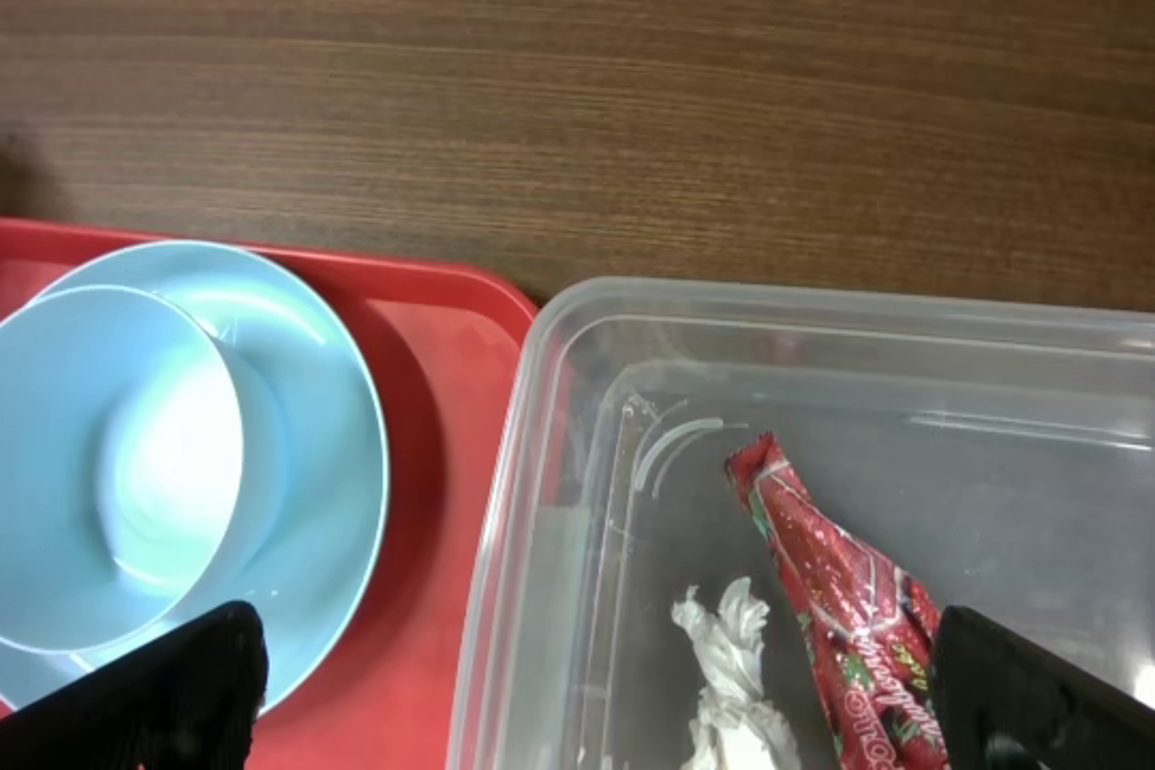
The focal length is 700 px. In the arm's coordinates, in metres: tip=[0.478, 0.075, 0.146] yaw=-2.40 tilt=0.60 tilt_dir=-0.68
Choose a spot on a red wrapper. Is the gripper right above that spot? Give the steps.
Red wrapper: at (863, 606)
Going straight down, the gripper lands at: (642, 554)
Offset right in the picture ≈ 0.069 m
Offset up in the picture ≈ -0.013 m
Picture right, in the arm's axes = (cos(yaw), sin(yaw)) = (cos(-2.40), sin(-2.40)) = (-0.737, -0.675)
Picture up, in the arm's axes = (-sin(yaw), cos(yaw)) = (0.675, -0.737)
Move = offset right × picture right + offset up × picture up = 0.069 × (-0.737, -0.675) + (-0.013) × (0.675, -0.737) = (-0.060, -0.037) m
Target = tip + move = (0.478, 0.075) + (-0.060, -0.037) = (0.418, 0.038) m
Length of the move = √((-0.060)² + (-0.037)²) = 0.070 m
Lined up (within 0.02 m)? 0.070 ≥ 0.02, so no
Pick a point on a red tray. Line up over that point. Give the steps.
Red tray: at (439, 319)
Going straight down, the gripper lands at: (642, 554)
Offset right in the picture ≈ -0.077 m
Offset up in the picture ≈ 0.086 m
Picture right, in the arm's axes = (cos(yaw), sin(yaw)) = (cos(-2.40), sin(-2.40)) = (-0.737, -0.675)
Picture up, in the arm's axes = (-sin(yaw), cos(yaw)) = (0.675, -0.737)
Move = offset right × picture right + offset up × picture up = -0.077 × (-0.737, -0.675) + 0.086 × (0.675, -0.737) = (0.115, -0.011) m
Target = tip + move = (0.478, 0.075) + (0.115, -0.011) = (0.593, 0.064) m
Length of the move = √(0.115² + (-0.011)²) = 0.116 m
Lined up already (within 0.02 m)? 0.116 ≥ 0.02, so no
